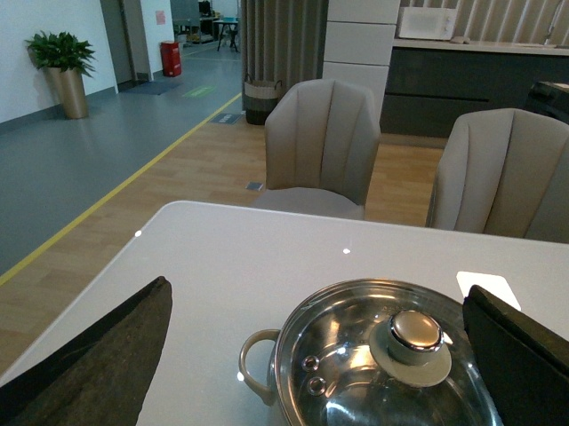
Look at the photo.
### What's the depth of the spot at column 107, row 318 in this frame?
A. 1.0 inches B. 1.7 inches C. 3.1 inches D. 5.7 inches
C

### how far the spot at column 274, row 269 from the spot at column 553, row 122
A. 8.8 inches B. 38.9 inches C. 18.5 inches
B

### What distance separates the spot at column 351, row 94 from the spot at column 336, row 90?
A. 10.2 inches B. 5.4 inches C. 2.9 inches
C

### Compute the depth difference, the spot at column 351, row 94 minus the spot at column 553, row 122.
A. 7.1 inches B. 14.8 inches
B

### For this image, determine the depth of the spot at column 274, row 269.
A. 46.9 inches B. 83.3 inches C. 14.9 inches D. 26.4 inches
D

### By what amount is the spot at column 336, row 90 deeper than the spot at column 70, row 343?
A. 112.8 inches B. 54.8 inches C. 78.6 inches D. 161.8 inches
B

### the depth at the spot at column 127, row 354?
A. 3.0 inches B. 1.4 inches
A

